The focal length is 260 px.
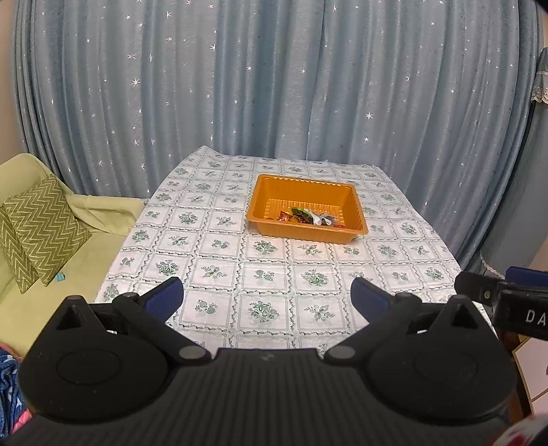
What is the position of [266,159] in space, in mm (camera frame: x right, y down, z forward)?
(-1, -231, 1007)

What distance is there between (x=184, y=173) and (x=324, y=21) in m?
0.765

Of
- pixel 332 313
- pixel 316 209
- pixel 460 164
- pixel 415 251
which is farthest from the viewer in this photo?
pixel 460 164

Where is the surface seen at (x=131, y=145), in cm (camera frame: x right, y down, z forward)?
(-60.4, -31.6, 99.0)

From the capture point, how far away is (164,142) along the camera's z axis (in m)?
1.014

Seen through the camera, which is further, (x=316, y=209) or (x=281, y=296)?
(x=316, y=209)

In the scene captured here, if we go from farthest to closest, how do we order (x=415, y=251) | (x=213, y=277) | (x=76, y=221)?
(x=76, y=221), (x=415, y=251), (x=213, y=277)

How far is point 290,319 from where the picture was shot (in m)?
0.418

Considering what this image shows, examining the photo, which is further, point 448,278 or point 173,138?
point 173,138

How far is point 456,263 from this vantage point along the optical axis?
0.534m

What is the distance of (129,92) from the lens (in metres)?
0.844

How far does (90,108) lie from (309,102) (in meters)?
0.981

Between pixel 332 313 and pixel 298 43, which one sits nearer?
pixel 332 313

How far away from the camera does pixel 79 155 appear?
1.021m

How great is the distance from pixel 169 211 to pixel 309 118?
646 millimetres

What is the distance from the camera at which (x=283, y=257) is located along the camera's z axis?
1.804 ft

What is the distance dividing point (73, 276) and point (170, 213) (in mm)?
618

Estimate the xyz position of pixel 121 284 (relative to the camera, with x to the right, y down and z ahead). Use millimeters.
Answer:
(-293, 136, 440)

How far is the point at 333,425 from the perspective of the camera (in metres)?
0.036

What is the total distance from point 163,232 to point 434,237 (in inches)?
29.12

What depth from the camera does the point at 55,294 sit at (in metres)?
0.714

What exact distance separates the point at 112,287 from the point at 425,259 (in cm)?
72.3

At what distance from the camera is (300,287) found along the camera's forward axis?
1.580 feet
